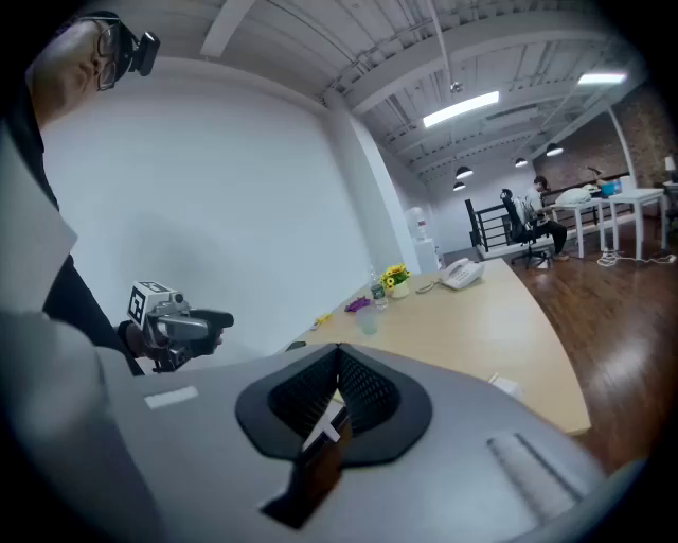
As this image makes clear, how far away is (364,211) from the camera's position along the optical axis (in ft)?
5.041

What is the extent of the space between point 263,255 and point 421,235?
1.948 meters

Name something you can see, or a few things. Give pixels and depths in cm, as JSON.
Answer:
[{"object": "cup", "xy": [367, 322], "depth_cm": 61.3}]

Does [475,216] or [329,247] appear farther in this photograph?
[475,216]

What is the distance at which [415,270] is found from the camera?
172.6cm

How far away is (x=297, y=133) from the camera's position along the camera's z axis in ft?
3.521

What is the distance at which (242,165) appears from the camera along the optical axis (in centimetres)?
71.5

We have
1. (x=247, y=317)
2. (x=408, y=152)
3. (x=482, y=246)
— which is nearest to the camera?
(x=247, y=317)

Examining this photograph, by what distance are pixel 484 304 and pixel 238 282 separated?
100.8 cm

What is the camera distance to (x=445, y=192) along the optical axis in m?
4.829

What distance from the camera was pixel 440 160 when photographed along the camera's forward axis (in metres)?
3.750

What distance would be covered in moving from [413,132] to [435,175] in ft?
9.859

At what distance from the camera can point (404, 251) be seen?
60.46 inches

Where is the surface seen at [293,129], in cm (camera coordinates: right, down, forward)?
(-37.9, -113.5, 105.1)

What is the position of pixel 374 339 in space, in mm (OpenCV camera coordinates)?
(131, 275, 573)

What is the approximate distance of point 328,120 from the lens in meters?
1.406

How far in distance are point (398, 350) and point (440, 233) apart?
20.104 ft

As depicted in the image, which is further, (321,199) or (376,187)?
(376,187)
